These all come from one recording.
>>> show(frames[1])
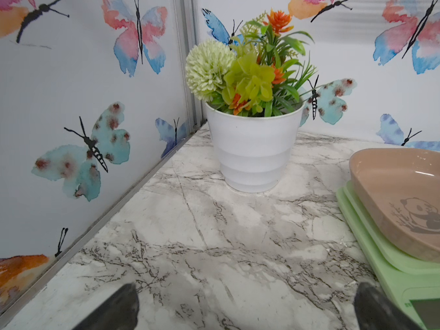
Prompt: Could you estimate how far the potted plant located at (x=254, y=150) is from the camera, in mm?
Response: 256 mm

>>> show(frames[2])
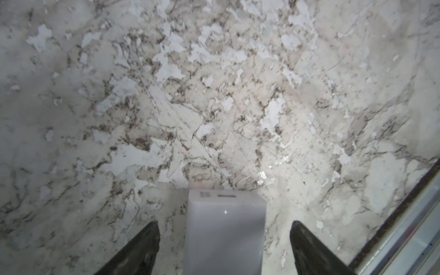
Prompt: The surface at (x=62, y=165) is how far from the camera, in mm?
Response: 100 mm

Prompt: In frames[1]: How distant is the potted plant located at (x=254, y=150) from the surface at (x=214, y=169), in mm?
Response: 115 mm

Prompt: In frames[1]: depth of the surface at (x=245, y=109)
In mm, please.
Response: 236 mm

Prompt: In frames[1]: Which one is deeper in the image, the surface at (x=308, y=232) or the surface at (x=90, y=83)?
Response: the surface at (x=90, y=83)

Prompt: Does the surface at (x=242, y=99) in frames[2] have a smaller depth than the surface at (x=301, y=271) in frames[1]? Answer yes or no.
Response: yes

